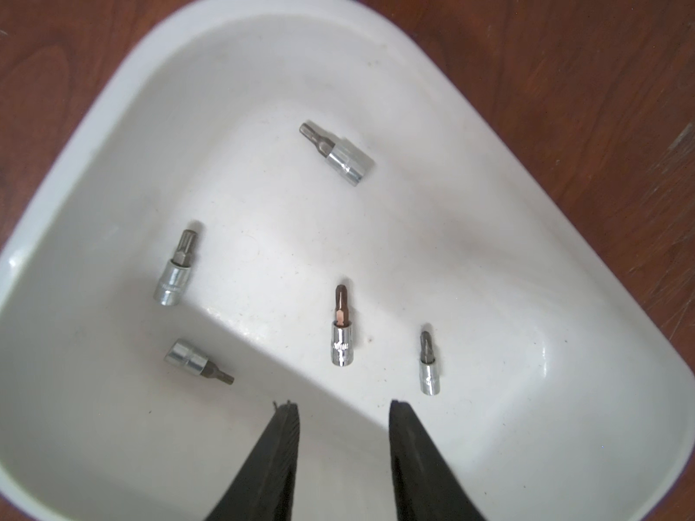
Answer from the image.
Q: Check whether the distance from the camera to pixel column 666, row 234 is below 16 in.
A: Yep
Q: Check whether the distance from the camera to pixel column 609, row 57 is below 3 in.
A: Nope
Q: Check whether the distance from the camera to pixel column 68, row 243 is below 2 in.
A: Nope
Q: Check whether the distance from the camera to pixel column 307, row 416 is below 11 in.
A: Yep
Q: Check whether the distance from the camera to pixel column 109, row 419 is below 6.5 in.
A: Yep
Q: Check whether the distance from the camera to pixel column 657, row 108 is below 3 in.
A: Nope
